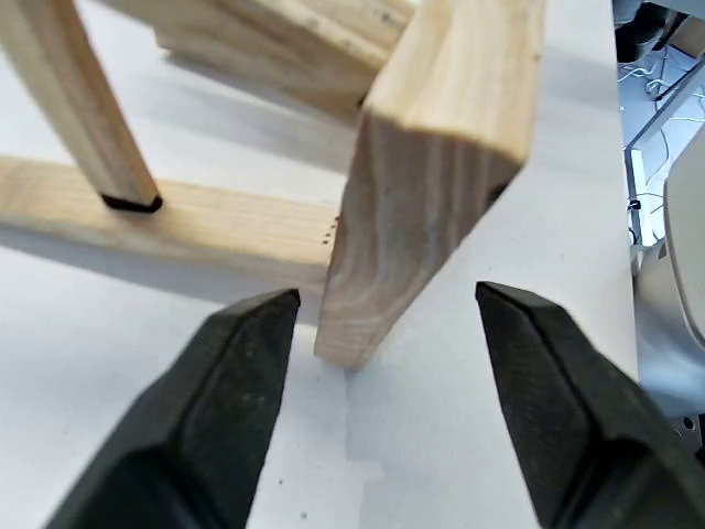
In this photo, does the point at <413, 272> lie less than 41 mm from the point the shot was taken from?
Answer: No
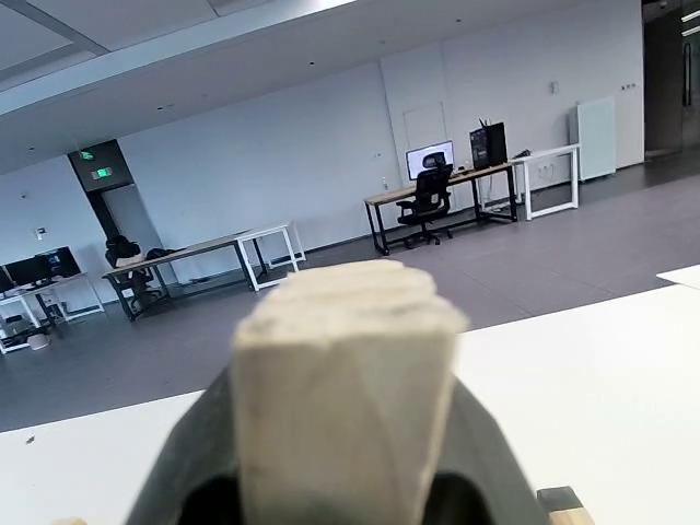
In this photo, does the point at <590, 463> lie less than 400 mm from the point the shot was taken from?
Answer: Yes
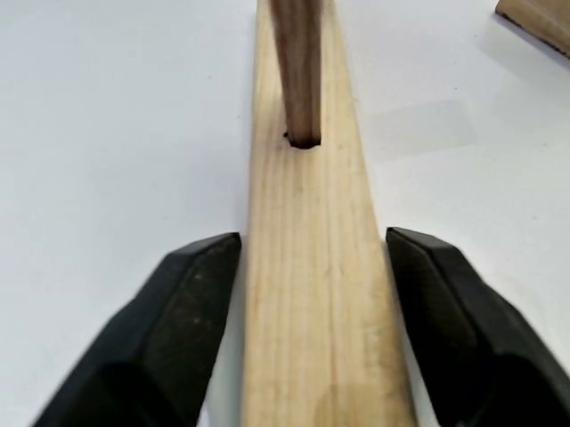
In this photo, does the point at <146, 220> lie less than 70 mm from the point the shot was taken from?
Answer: No
